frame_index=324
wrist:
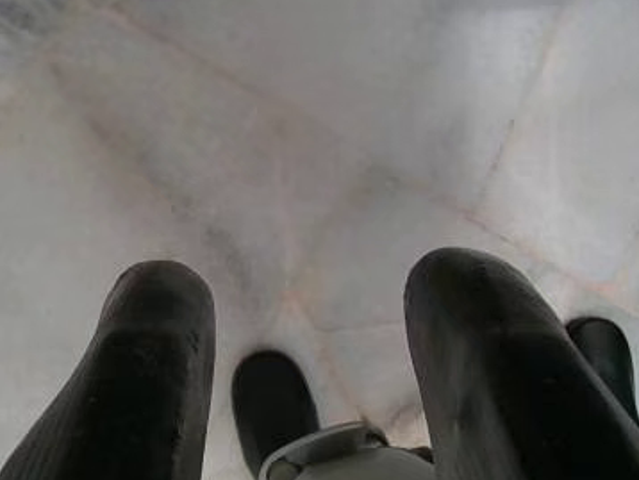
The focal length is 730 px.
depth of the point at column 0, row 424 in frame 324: 61.1 centimetres
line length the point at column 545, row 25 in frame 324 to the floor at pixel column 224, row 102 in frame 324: 30.5 centimetres
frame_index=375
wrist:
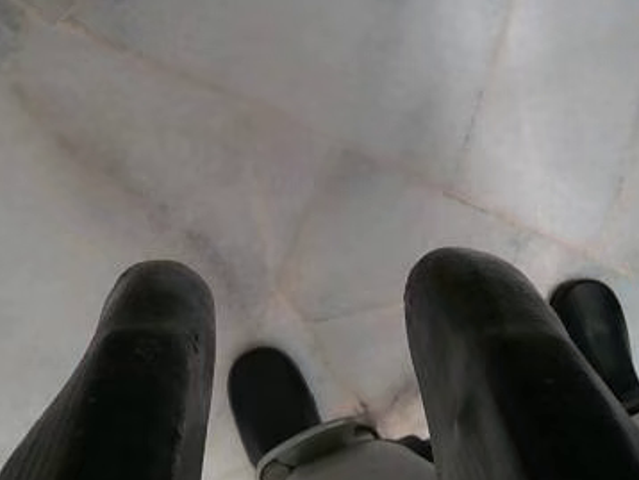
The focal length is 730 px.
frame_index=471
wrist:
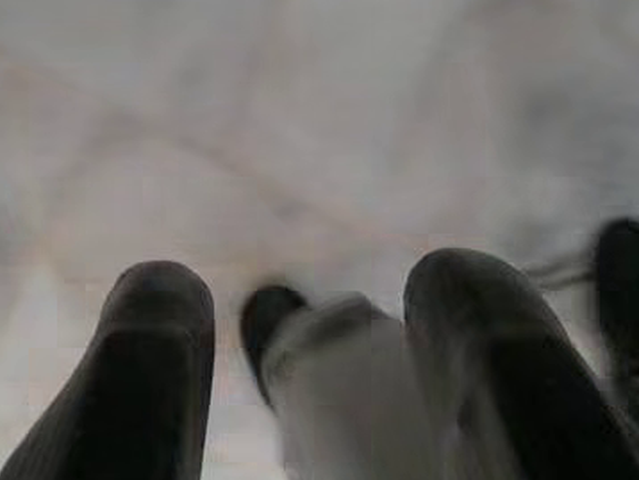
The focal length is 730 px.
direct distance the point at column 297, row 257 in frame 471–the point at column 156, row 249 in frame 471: 12.4 centimetres
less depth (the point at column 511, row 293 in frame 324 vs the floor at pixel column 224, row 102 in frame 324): The point at column 511, row 293 in frame 324
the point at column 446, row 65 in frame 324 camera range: 67.8 centimetres
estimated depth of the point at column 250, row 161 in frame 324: 65.0 centimetres
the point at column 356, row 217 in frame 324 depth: 65.9 centimetres
